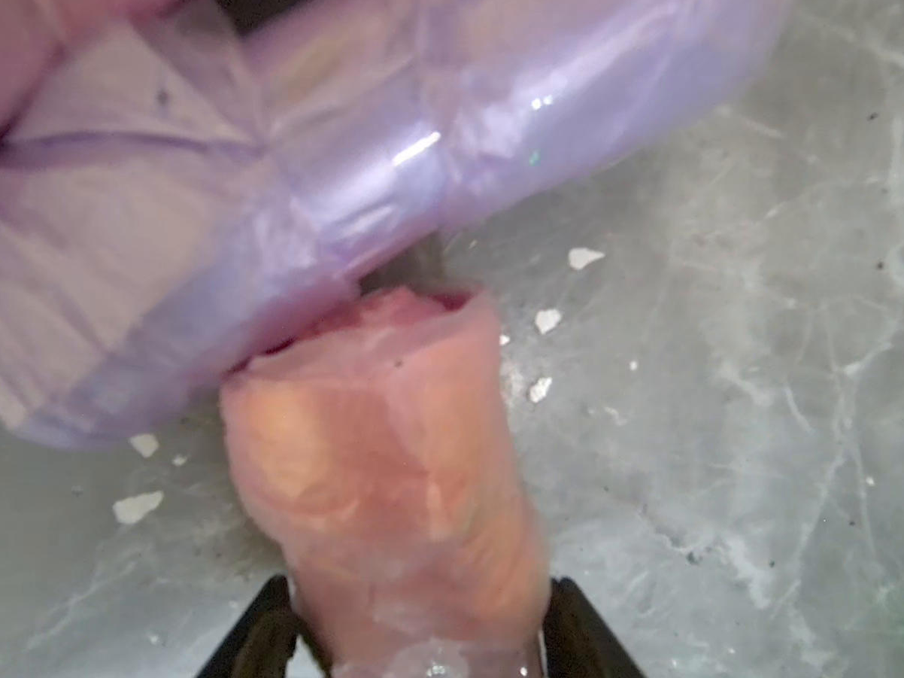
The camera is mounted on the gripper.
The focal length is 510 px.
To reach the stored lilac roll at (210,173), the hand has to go left.
